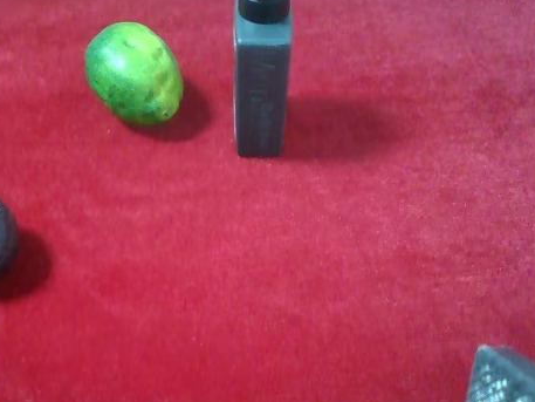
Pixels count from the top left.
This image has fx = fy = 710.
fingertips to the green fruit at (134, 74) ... 40 centimetres
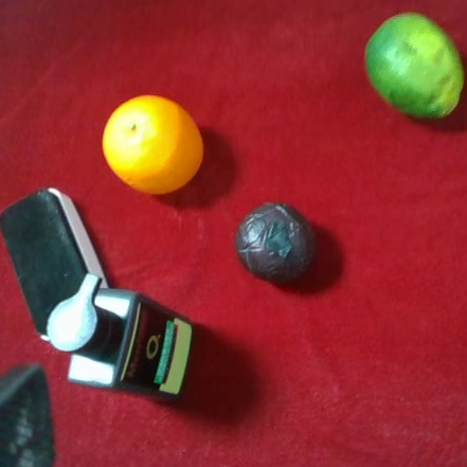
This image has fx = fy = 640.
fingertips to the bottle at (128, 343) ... 31 centimetres
